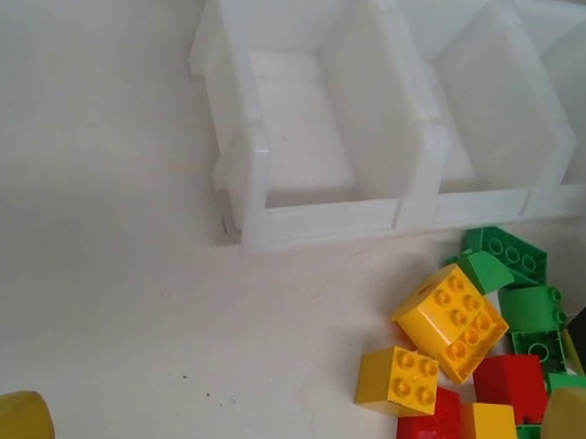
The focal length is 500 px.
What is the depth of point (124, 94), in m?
0.320
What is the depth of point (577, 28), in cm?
44.8
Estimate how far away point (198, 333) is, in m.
0.283
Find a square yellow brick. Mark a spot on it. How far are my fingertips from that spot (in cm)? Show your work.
Where the fingertips would meet: pixel (296, 416), depth ≈ 9.4 cm
Square yellow brick: pixel (439, 311), depth ≈ 30.4 cm
Forward = object depth − fingertip depth = 30.4 − 9.4 = 21.0 cm
Right of the fingertips ≈ 9.2 cm
Down from the fingertips ≈ 1.4 cm
Total distance = √(forward² + right² + down²) = √(21.0² + 9.2² + 1.4²) = 23.0 cm
